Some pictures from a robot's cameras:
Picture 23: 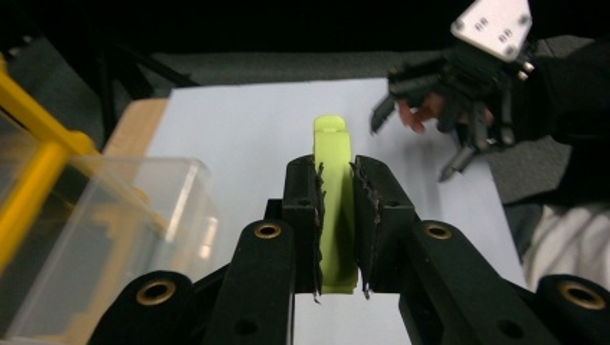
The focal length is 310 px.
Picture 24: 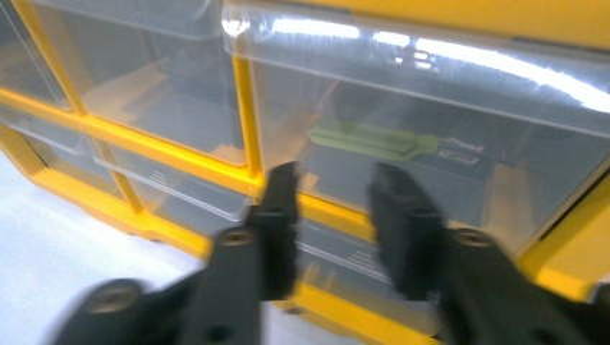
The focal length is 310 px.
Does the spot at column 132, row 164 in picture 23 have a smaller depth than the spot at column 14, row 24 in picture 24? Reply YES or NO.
NO
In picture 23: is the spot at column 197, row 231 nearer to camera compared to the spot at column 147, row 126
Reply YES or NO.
YES
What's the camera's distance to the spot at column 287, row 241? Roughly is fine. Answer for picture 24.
Roughly 80mm
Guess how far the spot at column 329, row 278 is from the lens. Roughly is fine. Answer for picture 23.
Roughly 82mm
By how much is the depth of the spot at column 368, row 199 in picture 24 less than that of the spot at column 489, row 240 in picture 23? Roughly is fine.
244mm
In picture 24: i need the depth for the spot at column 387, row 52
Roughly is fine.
Roughly 86mm
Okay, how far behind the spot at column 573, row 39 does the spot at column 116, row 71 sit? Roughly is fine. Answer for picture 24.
Roughly 85mm
